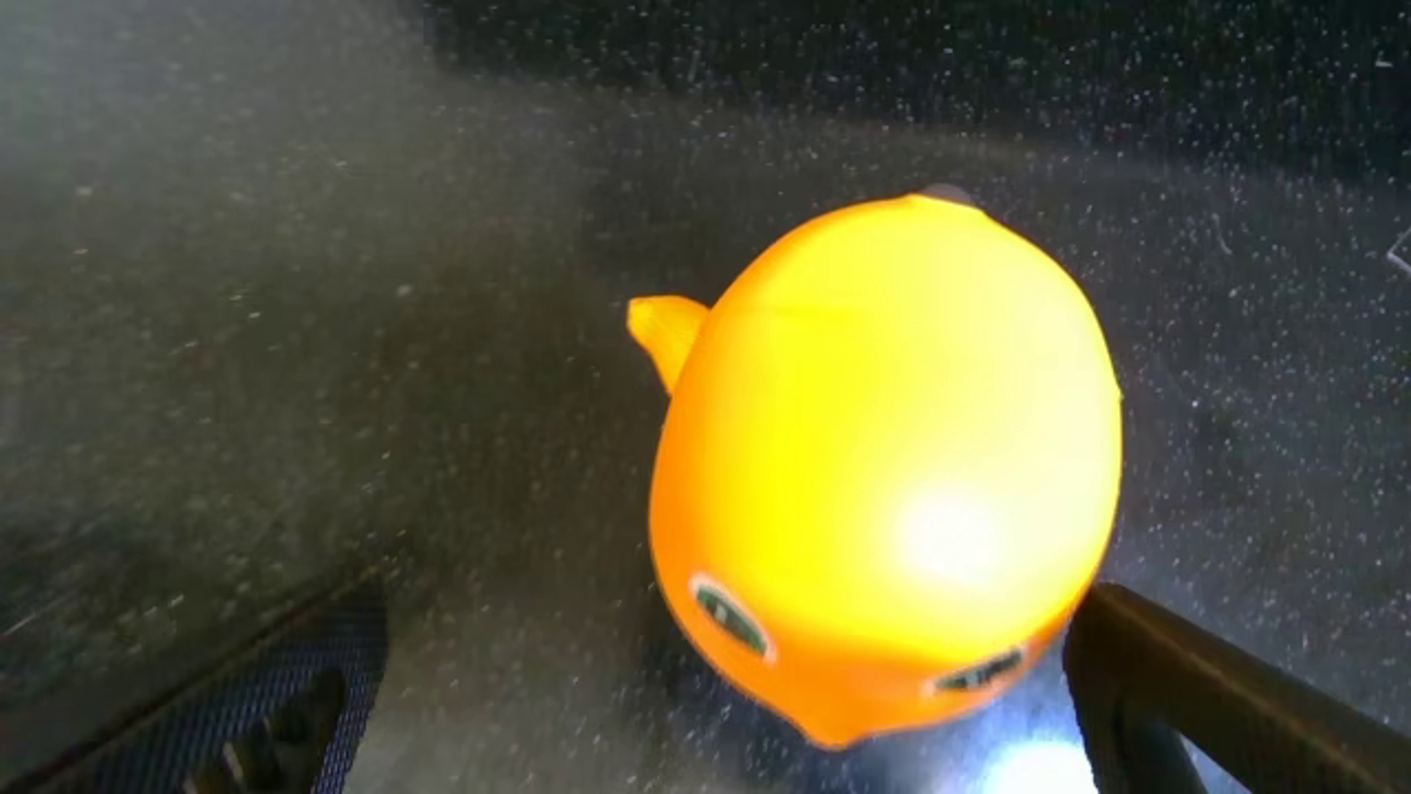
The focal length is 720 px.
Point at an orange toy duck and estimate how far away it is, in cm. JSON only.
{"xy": [882, 466], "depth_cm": 7.3}
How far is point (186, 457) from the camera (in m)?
0.236
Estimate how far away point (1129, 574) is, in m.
0.193
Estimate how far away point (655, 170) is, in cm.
23.3
